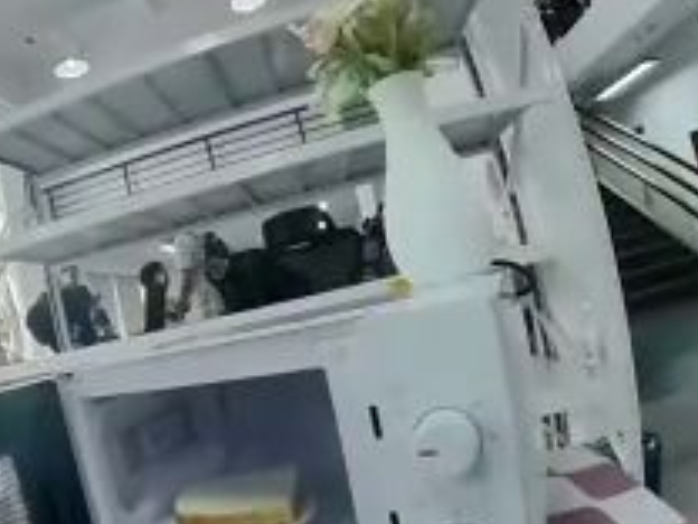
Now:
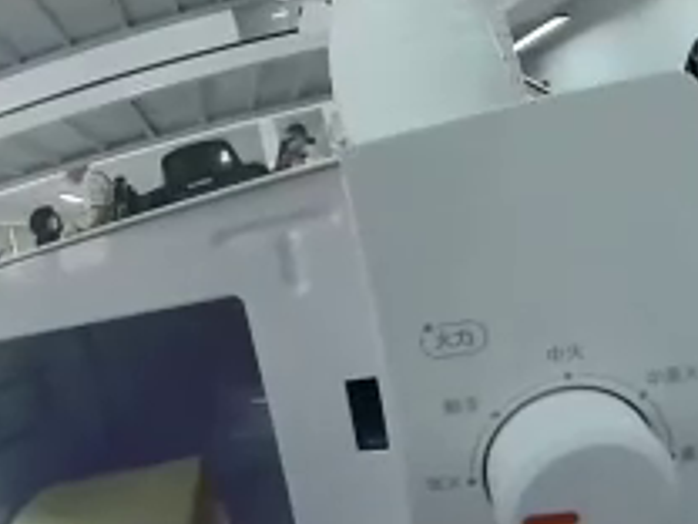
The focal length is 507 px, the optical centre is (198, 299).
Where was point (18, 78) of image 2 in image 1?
[138, 154]
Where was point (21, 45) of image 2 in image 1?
[139, 123]
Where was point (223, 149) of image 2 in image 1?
[319, 216]
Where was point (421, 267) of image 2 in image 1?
[389, 363]
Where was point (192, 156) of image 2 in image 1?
[291, 220]
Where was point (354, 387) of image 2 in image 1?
[374, 410]
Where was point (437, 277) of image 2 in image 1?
[394, 367]
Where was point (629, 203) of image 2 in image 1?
[461, 343]
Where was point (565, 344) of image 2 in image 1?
[441, 392]
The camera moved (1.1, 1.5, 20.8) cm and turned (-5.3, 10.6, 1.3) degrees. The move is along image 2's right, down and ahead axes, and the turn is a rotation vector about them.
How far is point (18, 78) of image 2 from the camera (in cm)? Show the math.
Match in image 1: (138, 154)
Lens distortion: too large to triangulate
Depth by eye ~ 176.6 cm
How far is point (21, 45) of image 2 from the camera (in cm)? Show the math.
Match in image 1: (139, 123)
Lens distortion: too large to triangulate
Depth by eye ~ 161.5 cm
